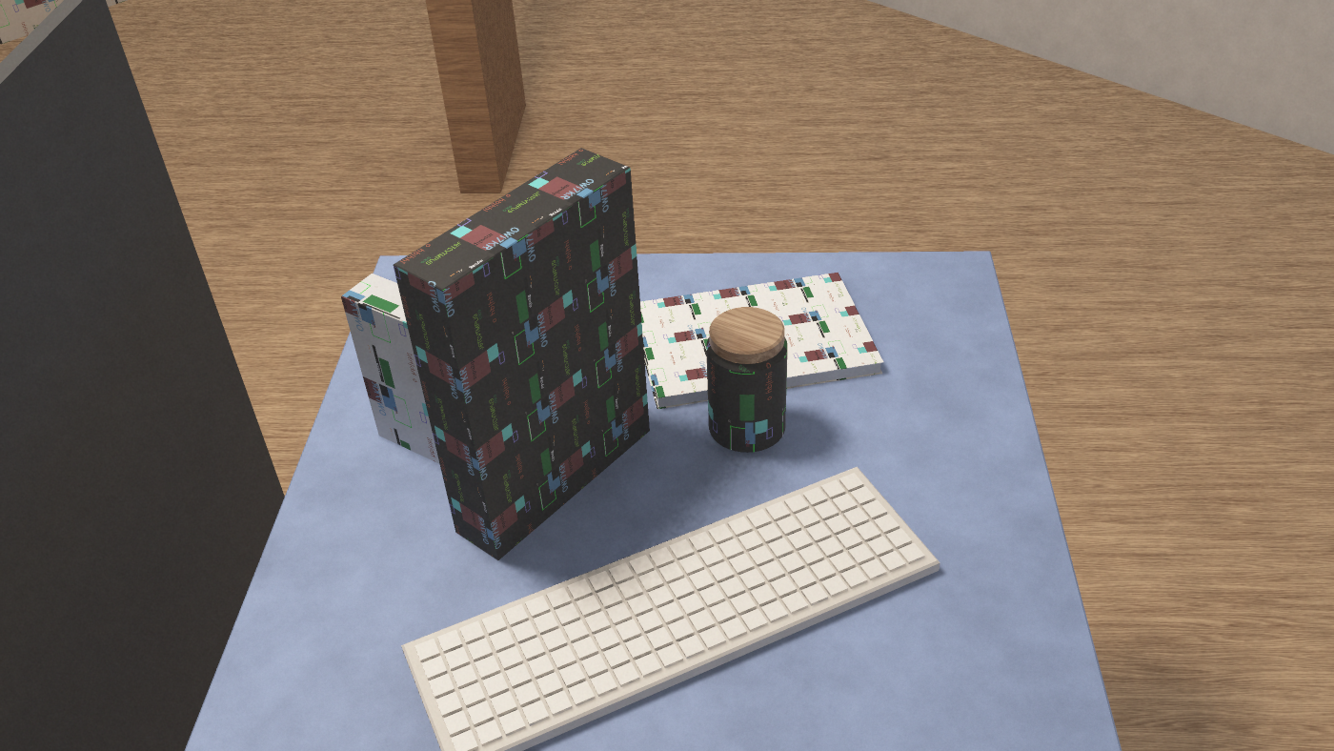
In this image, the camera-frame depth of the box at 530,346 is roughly 1.0 metres.
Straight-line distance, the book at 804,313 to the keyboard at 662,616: 0.4 metres.
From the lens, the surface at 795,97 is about 3.5 metres away.
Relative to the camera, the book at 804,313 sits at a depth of 1.3 metres.
